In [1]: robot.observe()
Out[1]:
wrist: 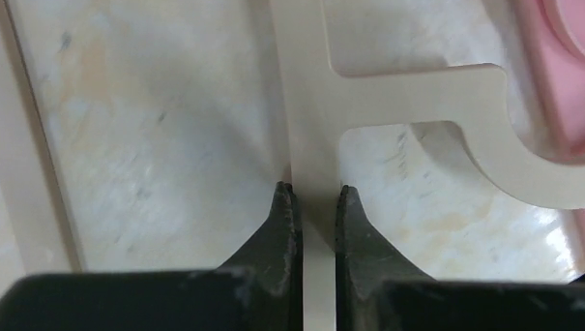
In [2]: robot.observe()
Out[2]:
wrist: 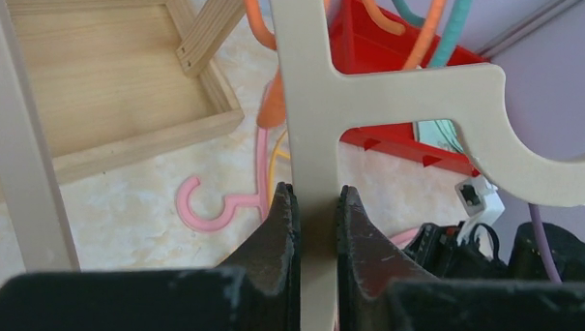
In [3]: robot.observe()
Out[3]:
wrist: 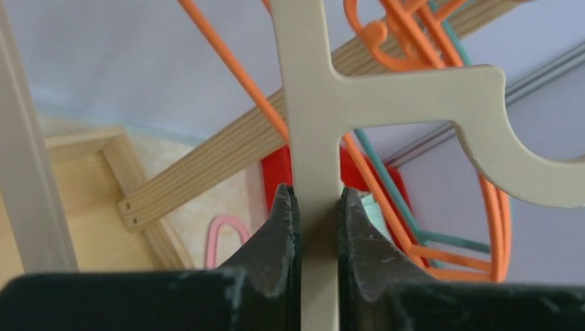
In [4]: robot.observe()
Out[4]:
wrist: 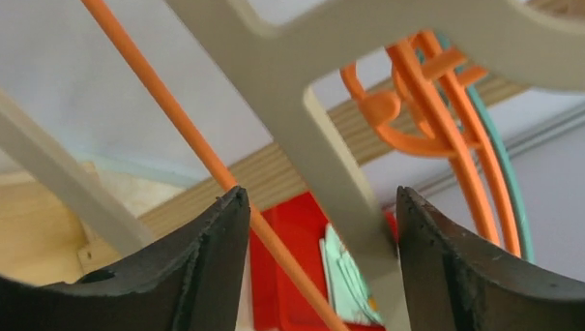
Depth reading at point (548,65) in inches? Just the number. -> 3.6
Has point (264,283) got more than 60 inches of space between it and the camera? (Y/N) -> N
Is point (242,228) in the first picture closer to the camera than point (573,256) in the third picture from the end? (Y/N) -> Y
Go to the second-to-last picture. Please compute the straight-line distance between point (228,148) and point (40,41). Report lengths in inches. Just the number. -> 11.1
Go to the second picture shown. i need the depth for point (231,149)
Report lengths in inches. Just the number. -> 24.2
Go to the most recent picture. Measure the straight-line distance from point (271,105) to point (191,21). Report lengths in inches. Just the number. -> 1.1
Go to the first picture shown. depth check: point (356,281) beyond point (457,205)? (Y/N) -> N
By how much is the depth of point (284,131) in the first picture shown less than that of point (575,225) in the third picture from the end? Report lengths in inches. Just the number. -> 24.1
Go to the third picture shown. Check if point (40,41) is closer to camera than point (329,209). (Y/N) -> N
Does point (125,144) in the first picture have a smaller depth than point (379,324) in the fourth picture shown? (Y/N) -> Y
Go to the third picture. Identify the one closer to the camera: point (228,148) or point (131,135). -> point (228,148)
